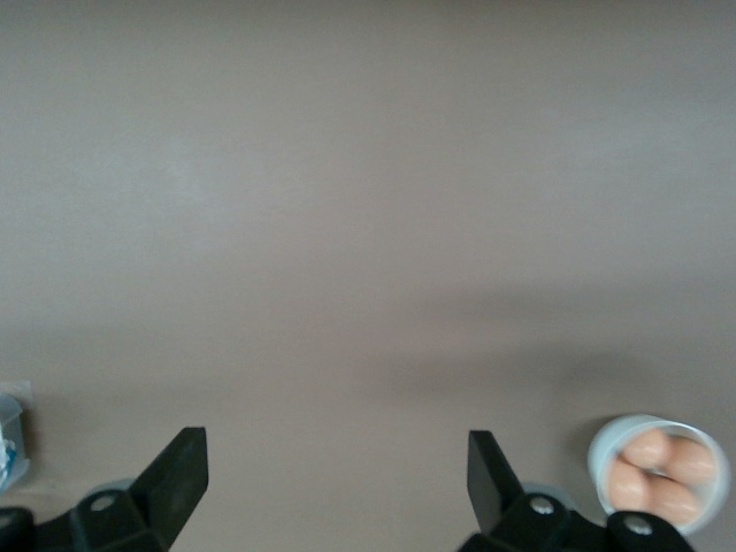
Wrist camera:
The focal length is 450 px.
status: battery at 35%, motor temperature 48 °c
If I want the fingers aimed exactly at the round white bowl @ x=661, y=467, how do I shift them without going forward (centimetres)?
29.8 centimeters to the right; 15.6 centimeters down
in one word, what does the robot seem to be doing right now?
reaching
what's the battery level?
it's 35%
Tell me how much farther the gripper must advance to line up with the round white bowl @ x=661, y=467. Measure in centimetres.
roughly 24.9 centimeters
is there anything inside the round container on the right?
yes, there is
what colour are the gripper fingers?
the gripper fingers are black.
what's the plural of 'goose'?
it's 'geese'
